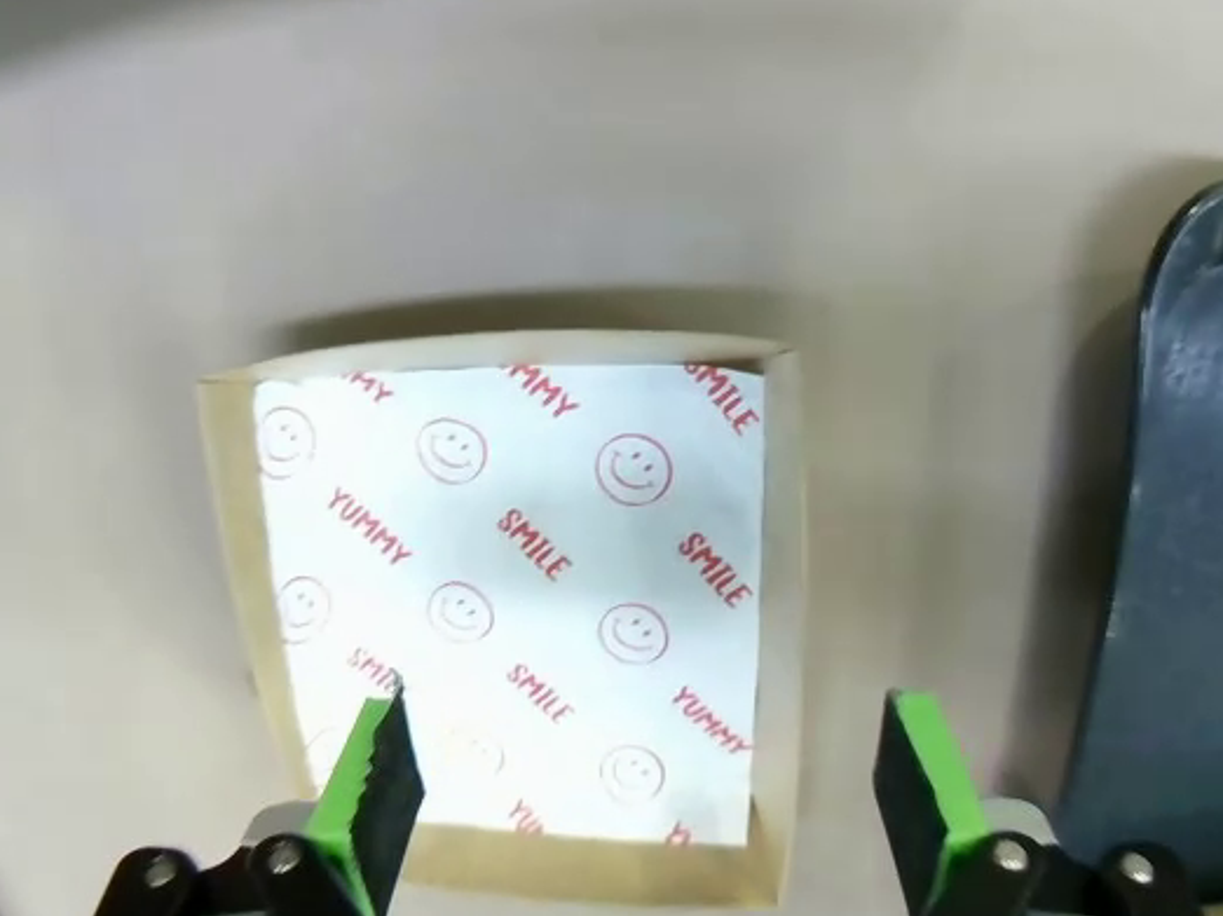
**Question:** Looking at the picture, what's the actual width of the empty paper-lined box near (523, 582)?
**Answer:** The empty paper-lined box near (523, 582): about 5.4 in.

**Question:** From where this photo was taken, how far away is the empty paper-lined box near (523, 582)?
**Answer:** Depth: 8.3 in.

